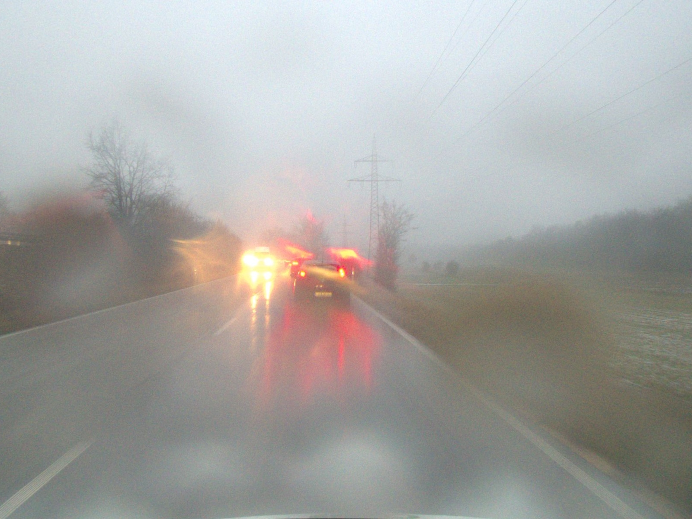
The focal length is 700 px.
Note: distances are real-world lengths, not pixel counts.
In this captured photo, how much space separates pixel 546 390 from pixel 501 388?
522mm

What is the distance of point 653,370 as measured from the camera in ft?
99.3

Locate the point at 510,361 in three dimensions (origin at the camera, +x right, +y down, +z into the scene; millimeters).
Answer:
(2375, 1401, 10164)

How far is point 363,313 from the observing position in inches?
769

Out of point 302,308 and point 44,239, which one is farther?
point 44,239

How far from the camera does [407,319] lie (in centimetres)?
1765

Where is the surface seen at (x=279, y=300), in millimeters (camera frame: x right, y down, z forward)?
(-1864, 1107, 19609)

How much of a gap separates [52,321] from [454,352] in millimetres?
9967

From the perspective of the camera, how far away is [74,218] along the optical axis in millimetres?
77316

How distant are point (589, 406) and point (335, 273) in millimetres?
12772

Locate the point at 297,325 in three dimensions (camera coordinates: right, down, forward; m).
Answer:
(-1.34, 1.75, 19.46)

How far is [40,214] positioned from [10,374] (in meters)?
74.0

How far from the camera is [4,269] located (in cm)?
3939

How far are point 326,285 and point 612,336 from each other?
29.5 m

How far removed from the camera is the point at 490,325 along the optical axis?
1619 centimetres

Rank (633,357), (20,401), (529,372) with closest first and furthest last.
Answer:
(20,401) → (529,372) → (633,357)

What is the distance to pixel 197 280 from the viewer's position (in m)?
41.4

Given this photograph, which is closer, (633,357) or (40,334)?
(40,334)

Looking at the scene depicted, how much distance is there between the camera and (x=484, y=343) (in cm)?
1225

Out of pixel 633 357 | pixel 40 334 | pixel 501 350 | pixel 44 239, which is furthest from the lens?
pixel 44 239

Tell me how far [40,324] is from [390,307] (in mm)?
10353

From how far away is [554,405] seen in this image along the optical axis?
7574 millimetres

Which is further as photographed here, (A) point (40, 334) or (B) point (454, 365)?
(A) point (40, 334)
